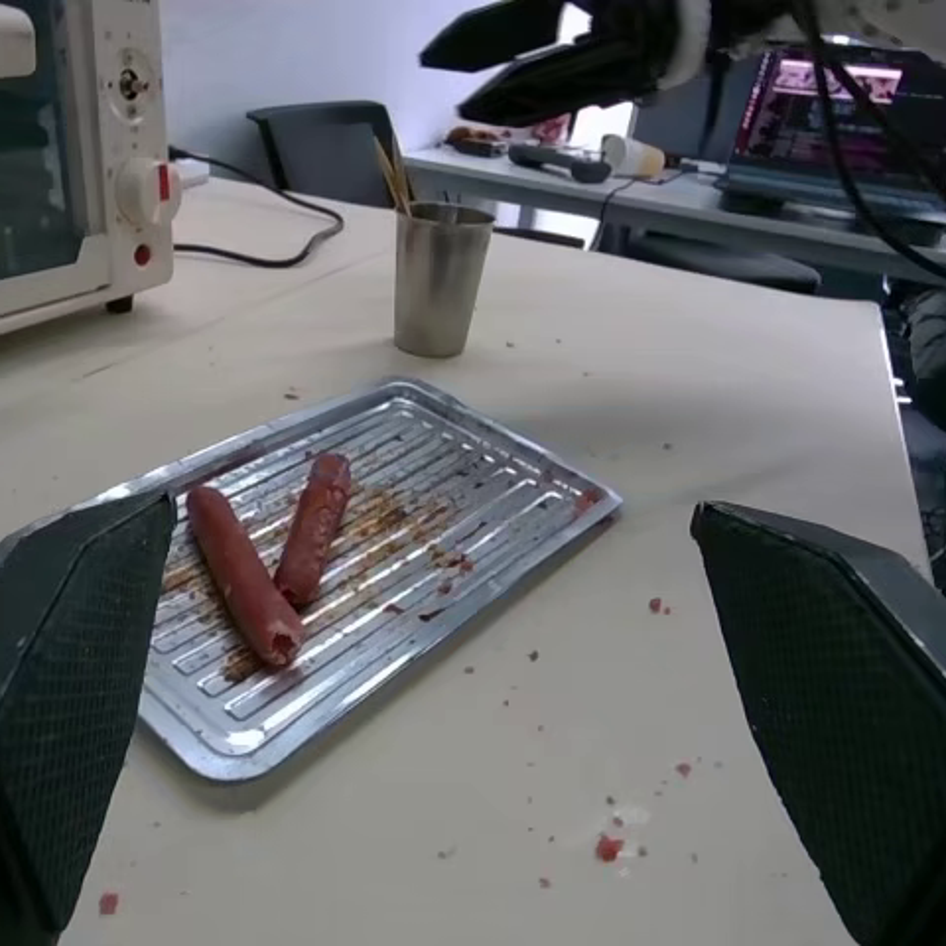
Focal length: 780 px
Check whether the cup at (442, 241) measures more than 3 inches from side to side. Answer yes or no. -> No.
I want to know how far the tray is from the camera. (Unit: inches) -> 13.0 inches.
Along its longest axis, how long is the cup at (442, 241)? (Unit: inches) -> 4.0 inches.
Grasp planning: width of the sausage at (267, 619)? (Unit: inches) -> 0.6 inches.
Where along the depth axis is the cup at (442, 241), counting from the camera? (Unit: inches) -> 18.6 inches.
